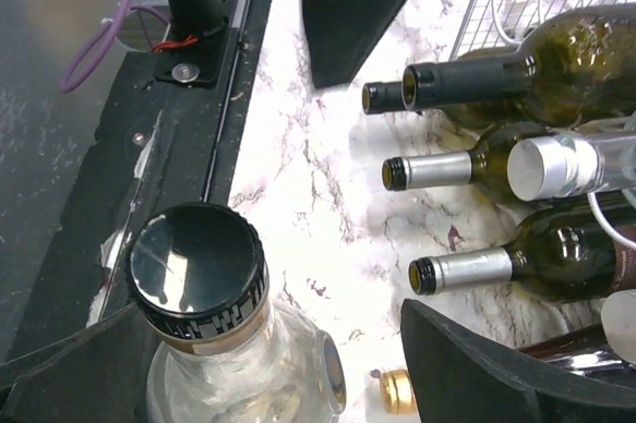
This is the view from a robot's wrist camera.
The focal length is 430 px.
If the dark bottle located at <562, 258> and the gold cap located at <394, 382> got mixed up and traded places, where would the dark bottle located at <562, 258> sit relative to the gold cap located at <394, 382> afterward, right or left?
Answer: left
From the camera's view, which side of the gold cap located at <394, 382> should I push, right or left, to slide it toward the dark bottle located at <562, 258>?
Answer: left
